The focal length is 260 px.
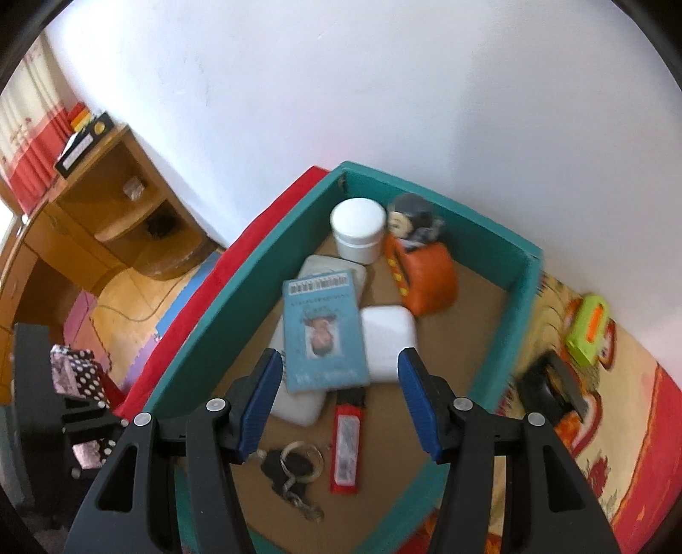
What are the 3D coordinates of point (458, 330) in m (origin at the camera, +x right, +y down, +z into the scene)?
(0.100, 0.036, 0.200)

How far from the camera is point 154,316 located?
1.202 metres

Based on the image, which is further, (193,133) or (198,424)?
(193,133)

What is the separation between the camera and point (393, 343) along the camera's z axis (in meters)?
0.187

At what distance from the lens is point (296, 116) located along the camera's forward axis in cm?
23.8

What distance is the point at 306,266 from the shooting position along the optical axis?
22.5 cm

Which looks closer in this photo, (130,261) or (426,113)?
(426,113)

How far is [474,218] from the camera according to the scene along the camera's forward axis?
0.177 meters

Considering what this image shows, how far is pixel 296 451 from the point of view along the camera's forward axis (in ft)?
0.550

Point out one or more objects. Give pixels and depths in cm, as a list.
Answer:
- smaller white case (388, 341): 18.8 cm
- white jar (357, 228): 20.3 cm
- orange monkey timer (420, 273): 17.3 cm

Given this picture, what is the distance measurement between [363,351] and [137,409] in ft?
0.792

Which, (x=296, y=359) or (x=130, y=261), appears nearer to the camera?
(x=296, y=359)

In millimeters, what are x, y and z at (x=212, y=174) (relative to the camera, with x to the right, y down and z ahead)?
(-271, -244, 481)

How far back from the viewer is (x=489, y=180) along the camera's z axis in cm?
17.6

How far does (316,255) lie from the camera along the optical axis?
9.10 inches

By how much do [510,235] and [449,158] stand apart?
3.17 inches

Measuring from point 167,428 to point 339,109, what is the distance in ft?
0.852
